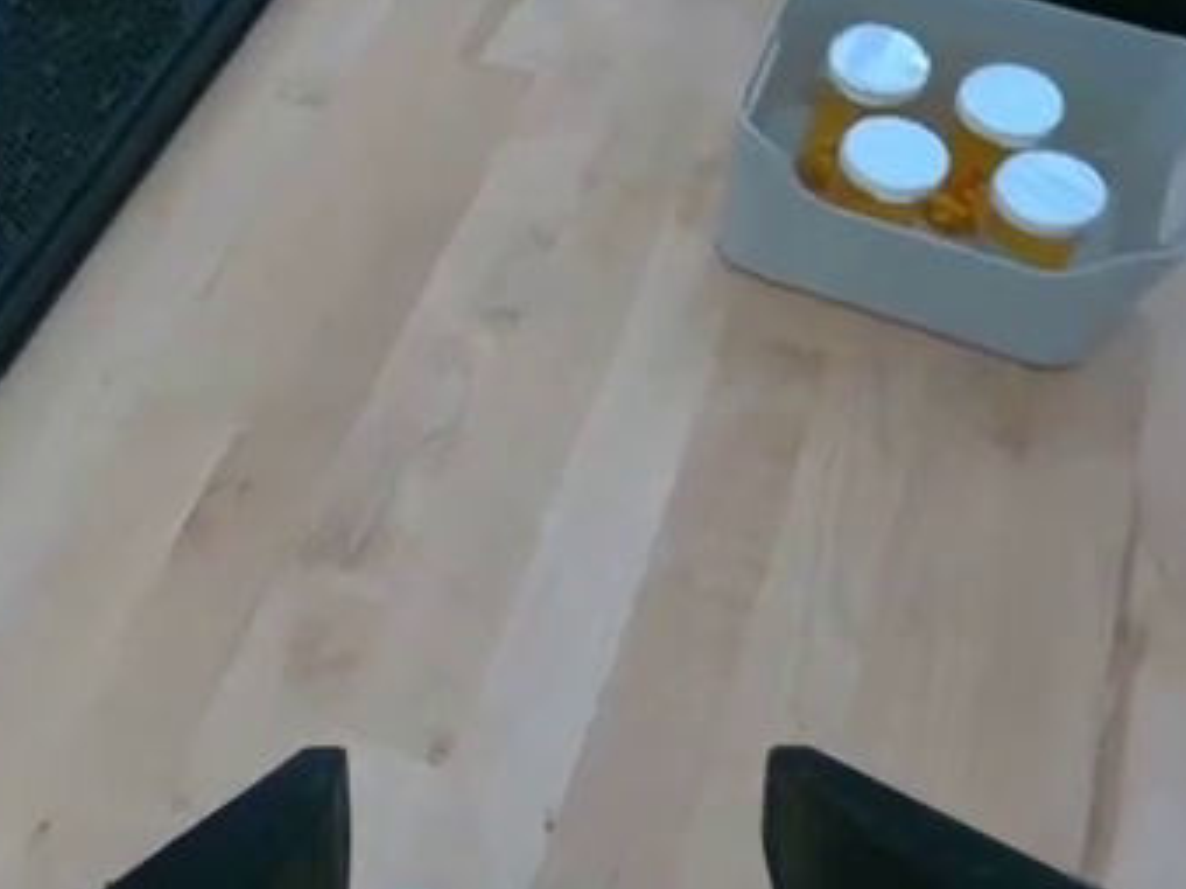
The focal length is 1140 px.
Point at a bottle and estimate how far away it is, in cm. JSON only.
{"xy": [876, 75], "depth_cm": 50.3}
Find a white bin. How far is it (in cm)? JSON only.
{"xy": [1145, 82], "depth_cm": 51.0}
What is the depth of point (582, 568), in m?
0.468
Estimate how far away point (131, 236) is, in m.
0.547
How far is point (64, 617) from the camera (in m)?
0.456
